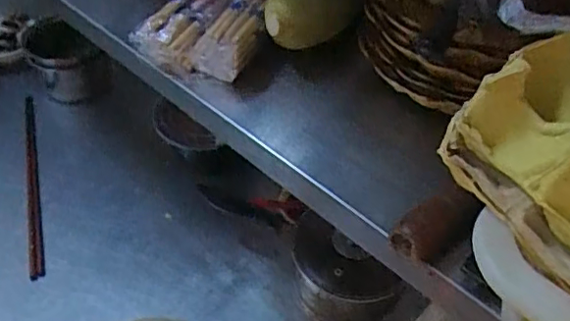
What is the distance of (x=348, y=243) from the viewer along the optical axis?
750 millimetres

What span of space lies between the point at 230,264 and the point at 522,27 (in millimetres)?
623

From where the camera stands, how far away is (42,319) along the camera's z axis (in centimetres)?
75.9

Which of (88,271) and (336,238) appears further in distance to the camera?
(88,271)

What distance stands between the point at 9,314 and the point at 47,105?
39.4 centimetres

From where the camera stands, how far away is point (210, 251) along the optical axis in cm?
84.9

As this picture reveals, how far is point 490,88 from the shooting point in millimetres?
266

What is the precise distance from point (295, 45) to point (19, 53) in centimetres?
70.9

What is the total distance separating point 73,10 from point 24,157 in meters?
0.466

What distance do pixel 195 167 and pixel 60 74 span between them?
1.016 ft

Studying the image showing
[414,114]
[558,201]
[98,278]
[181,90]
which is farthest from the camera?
[98,278]

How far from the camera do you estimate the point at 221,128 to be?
0.493 m

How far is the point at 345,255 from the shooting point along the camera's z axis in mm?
759

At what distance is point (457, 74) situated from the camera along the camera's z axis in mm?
421

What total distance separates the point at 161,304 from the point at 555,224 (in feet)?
2.052

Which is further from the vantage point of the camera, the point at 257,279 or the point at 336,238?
the point at 257,279

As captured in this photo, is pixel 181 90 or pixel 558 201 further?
pixel 181 90

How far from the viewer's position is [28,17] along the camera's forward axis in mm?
1077

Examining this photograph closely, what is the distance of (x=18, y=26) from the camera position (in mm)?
1100

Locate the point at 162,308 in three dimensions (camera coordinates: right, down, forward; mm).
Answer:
(-167, 201, 788)

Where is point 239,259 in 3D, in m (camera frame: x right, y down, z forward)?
(-0.066, 0.143, 0.841)

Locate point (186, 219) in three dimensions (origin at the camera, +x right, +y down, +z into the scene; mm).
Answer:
(-150, 89, 877)

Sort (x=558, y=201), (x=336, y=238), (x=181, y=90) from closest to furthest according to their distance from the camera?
(x=558, y=201)
(x=181, y=90)
(x=336, y=238)
